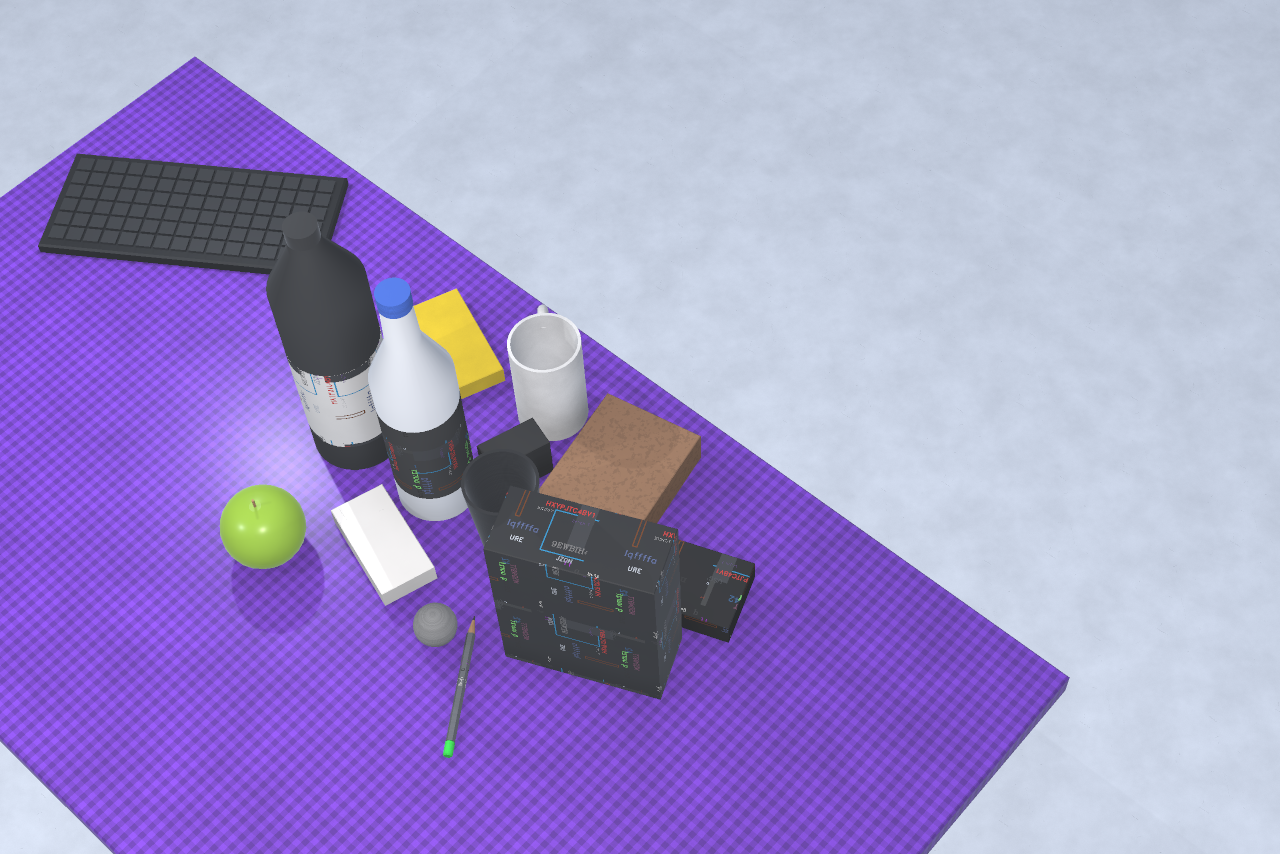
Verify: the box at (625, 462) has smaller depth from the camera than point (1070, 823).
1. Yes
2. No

1

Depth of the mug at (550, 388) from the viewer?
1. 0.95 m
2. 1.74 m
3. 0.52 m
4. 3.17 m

2

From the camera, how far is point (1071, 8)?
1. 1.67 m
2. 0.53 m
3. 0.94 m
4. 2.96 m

4

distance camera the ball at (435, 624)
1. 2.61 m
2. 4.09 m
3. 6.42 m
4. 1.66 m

4

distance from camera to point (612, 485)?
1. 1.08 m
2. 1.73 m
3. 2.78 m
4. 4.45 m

2

